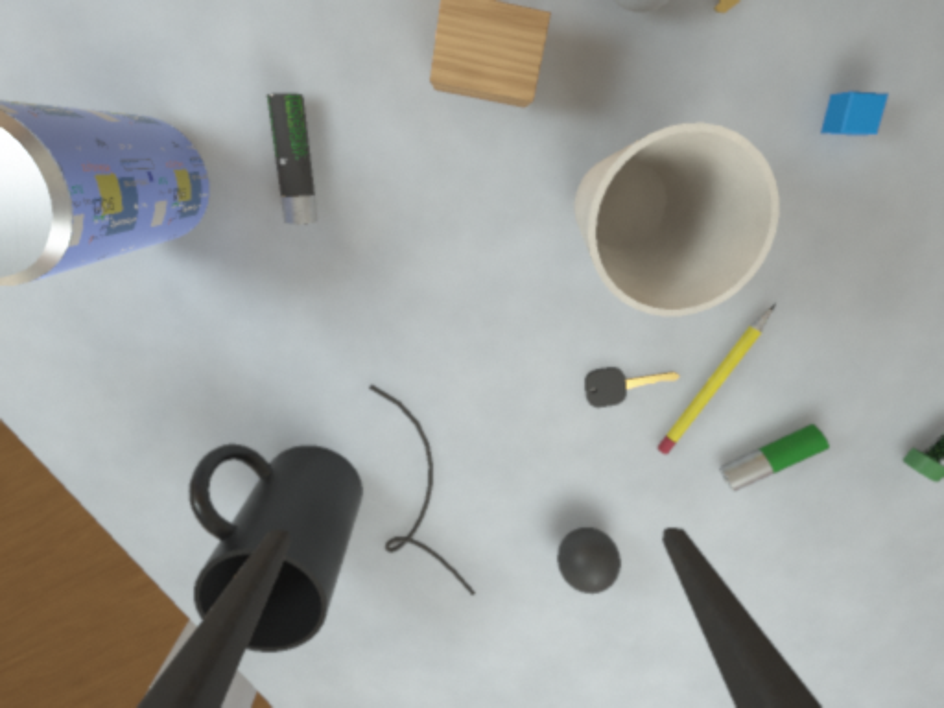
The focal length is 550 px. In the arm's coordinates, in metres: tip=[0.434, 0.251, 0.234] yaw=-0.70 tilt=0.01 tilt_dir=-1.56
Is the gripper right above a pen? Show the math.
Pen: at (714, 382)
Spot straight below the gripper: (472, 324)
Error right in the image ~ 0.151 m
Error up in the image ~ -0.036 m
Image right, in the arm's axes = (cos(yaw), sin(yaw)) = (cos(-0.70), sin(-0.70)) = (0.765, -0.644)
Image up, in the arm's axes = (-sin(yaw), cos(yaw)) = (0.644, 0.765)
Move = error right * image right + error up * image up = 0.151 * (0.765, -0.644) + (-0.036) * (0.644, 0.765) = (0.092, -0.125) m
Goal = tip + move = (0.434, 0.251) + (0.092, -0.125) = (0.526, 0.126) m
Length of the move = sqrt(0.092**2 + (-0.125)**2) = 0.155 m
Lined up (within 0.02 m)? 0.155 >= 0.02, so no
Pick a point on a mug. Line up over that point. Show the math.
Mug: at (295, 504)
Spot straight below the gripper: (472, 324)
Error right in the image ~ -0.100 m
Error up in the image ~ -0.084 m
Image right, in the arm's axes = (cos(yaw), sin(yaw)) = (cos(-0.70), sin(-0.70)) = (0.765, -0.644)
Image up, in the arm's axes = (-sin(yaw), cos(yaw)) = (0.644, 0.765)
Move = error right * image right + error up * image up = -0.100 * (0.765, -0.644) + (-0.084) * (0.644, 0.765) = (-0.131, 0.000) m
Goal = tip + move = (0.434, 0.251) + (-0.131, 0.000) = (0.303, 0.251) m
Length of the move = sqrt((-0.131)**2 + 0.000**2) = 0.131 m
Lined up before the move (within 0.02 m)? 0.131 >= 0.02, so no
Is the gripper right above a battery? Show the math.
Battery: at (292, 157)
Spot straight below the gripper: (472, 324)
Error right in the image ~ -0.094 m
Error up in the image ~ 0.097 m
Image right, in the arm's axes = (cos(yaw), sin(yaw)) = (cos(-0.70), sin(-0.70)) = (0.765, -0.644)
Image up, in the arm's axes = (-sin(yaw), cos(yaw)) = (0.644, 0.765)
Move = error right * image right + error up * image up = -0.094 * (0.765, -0.644) + 0.097 * (0.644, 0.765) = (-0.009, 0.135) m
Goal = tip + move = (0.434, 0.251) + (-0.009, 0.135) = (0.425, 0.386) m
Length of the move = sqrt((-0.009)**2 + 0.135**2) = 0.135 m
Lined up (within 0.02 m)? 0.135 >= 0.02, so no
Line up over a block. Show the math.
Block: at (489, 50)
Spot straight below the gripper: (472, 324)
Error right in the image ~ 0.008 m
Error up in the image ~ 0.143 m
Image right, in the arm's axes = (cos(yaw), sin(yaw)) = (cos(-0.70), sin(-0.70)) = (0.765, -0.644)
Image up, in the arm's axes = (-sin(yaw), cos(yaw)) = (0.644, 0.765)
Move = error right * image right + error up * image up = 0.008 * (0.765, -0.644) + 0.143 * (0.644, 0.765) = (0.098, 0.104) m
Goal = tip + move = (0.434, 0.251) + (0.098, 0.104) = (0.532, 0.355) m
Length of the move = sqrt(0.098**2 + 0.104**2) = 0.143 m
Lined up before the move (within 0.02 m)? 0.143 >= 0.02, so no
